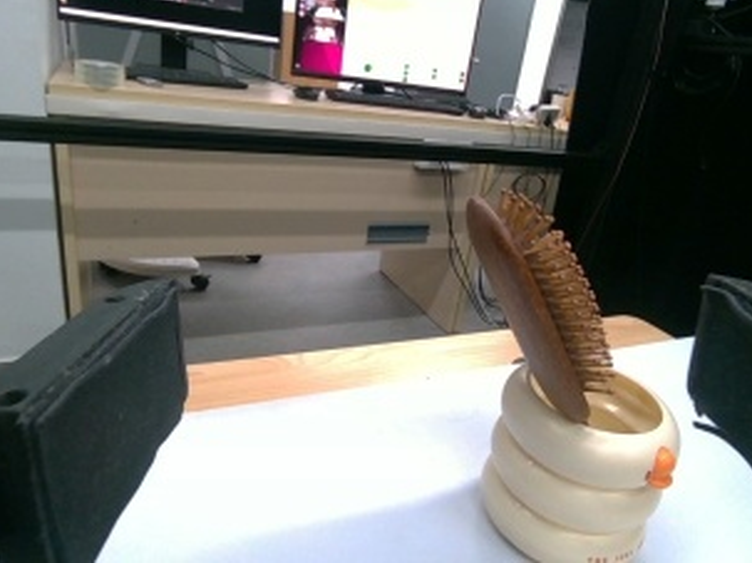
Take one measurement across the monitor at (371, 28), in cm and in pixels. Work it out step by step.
True size ≈ 59.7 cm
Endpoints: (296, 25), (474, 34)
Size in the image = √((474 − 296)² + (34 − 25)²) = 178 px
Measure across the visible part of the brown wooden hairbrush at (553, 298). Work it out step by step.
True size ≈ 4.0 cm
Endpoints: (509, 319), (586, 284)
Size in the image = √((586 − 509)² + (319 − 284)²) = 85 px
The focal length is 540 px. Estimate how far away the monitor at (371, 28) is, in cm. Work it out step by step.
Distance from the camera = focal length × true size ÷ size in the image = 540 × 59.7 ÷ 178 = 181.1 cm
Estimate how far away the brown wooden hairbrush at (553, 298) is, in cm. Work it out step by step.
Distance from the camera = focal length × true size ÷ size in the image = 540 × 4.0 ÷ 85 = 25.4 cm
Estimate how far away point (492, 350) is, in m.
0.59
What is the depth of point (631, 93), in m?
1.38
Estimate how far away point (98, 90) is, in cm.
117.6
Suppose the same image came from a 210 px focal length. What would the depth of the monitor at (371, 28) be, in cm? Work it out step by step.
Distance from the camera = focal length × true size ÷ size in the image = 210 × 59.7 ÷ 178 = 70.4 cm
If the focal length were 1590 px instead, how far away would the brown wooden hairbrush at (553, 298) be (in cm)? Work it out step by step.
Distance from the camera = focal length × true size ÷ size in the image = 1590 × 4.0 ÷ 85 = 74.8 cm
